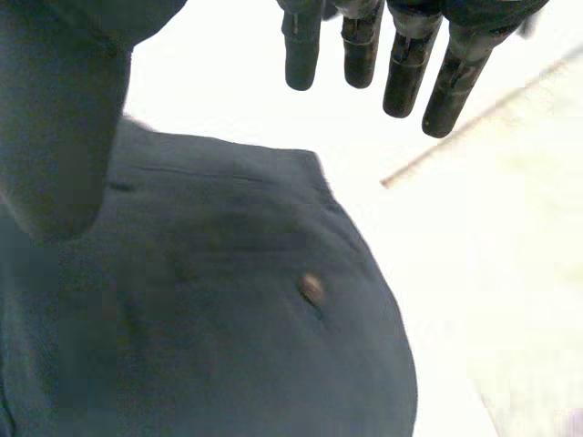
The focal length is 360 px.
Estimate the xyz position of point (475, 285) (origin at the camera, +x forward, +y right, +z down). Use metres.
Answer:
(0.649, 0.339, 0.127)

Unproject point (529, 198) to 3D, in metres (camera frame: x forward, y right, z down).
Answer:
(0.648, 0.440, -0.032)

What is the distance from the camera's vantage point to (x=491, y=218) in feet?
2.24

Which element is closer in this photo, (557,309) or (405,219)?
(557,309)

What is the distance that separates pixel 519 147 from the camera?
0.70 m

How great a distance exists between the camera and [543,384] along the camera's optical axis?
0.52m

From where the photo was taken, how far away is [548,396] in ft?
1.67

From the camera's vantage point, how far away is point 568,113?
2.186 feet

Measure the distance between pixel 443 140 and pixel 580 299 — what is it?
17.55 inches

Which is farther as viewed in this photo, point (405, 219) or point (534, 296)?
point (405, 219)

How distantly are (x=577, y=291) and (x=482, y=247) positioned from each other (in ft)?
0.53

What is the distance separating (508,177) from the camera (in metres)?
0.69

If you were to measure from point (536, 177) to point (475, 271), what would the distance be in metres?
0.21

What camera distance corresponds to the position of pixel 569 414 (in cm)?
48.7

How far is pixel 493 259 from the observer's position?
646mm

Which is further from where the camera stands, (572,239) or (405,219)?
(405,219)

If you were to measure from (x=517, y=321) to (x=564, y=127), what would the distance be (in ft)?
1.23
